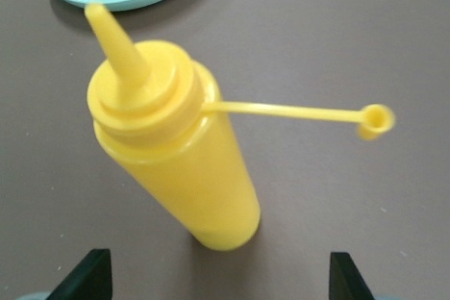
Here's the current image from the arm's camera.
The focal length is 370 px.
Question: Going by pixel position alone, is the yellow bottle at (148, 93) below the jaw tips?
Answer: nope

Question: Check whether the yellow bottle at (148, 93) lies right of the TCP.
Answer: nope

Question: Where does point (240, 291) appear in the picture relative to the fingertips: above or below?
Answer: below

